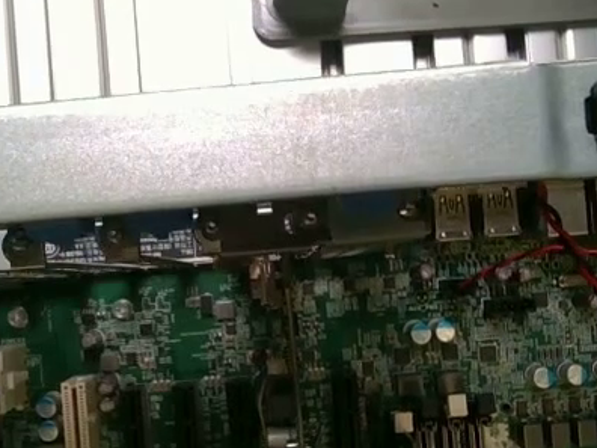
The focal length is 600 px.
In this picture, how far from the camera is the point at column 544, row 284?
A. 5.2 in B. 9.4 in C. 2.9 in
B. 9.4 in
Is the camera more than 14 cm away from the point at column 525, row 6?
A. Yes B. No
A. Yes
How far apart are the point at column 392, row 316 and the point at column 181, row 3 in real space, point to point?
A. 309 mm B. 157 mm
B. 157 mm
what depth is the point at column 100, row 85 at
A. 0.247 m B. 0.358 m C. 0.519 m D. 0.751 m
A. 0.247 m
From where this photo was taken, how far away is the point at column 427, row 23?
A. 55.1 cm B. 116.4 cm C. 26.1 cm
C. 26.1 cm
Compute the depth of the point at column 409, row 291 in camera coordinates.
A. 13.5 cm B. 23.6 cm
B. 23.6 cm
